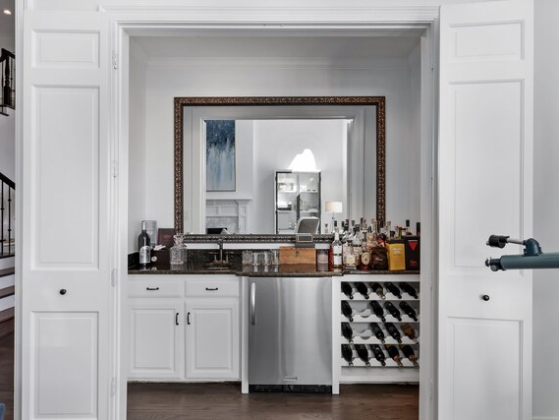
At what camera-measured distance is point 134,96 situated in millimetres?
3407

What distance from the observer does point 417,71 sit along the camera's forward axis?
353cm

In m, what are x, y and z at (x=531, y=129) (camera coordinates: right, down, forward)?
(1.32, -0.42, 2.11)

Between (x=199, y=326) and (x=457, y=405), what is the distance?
6.08 ft

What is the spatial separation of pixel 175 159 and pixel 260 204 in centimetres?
89

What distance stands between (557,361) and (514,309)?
0.58 meters

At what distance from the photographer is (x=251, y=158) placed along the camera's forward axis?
378cm

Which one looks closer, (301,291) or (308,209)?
(301,291)

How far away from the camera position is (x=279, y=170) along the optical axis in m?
3.72

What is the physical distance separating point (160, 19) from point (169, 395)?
2.62 metres

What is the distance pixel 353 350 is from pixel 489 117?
207 cm

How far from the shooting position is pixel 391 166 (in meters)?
3.72

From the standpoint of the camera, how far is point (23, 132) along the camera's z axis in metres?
2.18

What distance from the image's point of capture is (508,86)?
213 centimetres

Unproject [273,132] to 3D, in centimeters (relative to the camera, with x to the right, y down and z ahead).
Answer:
(-6, -73, 375)

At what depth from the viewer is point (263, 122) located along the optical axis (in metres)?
3.75

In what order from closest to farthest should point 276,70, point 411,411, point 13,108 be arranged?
point 411,411
point 276,70
point 13,108

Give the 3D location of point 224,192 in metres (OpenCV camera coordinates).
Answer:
(-0.52, -0.17, 3.75)

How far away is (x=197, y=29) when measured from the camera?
2.34 meters

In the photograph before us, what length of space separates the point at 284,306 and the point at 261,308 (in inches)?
6.8

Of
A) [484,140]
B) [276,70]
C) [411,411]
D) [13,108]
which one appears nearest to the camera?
[484,140]

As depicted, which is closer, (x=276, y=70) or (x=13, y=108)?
(x=276, y=70)
